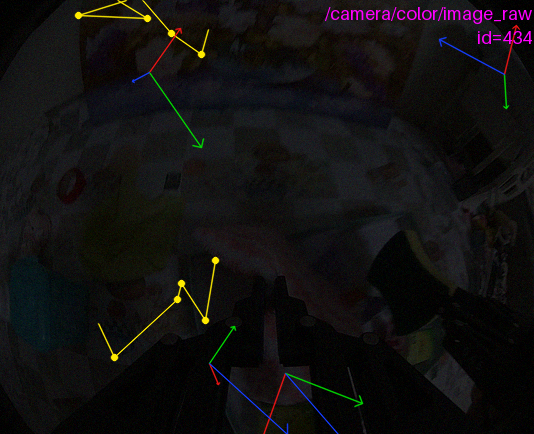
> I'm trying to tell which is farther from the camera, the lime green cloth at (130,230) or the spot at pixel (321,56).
spot at pixel (321,56)
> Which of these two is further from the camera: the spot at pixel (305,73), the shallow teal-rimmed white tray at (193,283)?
spot at pixel (305,73)
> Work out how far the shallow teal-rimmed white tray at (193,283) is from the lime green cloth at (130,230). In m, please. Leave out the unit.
0.100
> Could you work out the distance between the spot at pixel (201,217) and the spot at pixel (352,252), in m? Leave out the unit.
0.181
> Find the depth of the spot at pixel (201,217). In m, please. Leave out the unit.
0.218
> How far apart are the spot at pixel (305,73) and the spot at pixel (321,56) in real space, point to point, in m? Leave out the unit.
0.042
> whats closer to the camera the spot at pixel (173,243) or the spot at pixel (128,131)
spot at pixel (173,243)
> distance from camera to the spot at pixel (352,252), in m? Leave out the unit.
0.231
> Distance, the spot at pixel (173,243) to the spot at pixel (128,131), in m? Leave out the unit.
0.213
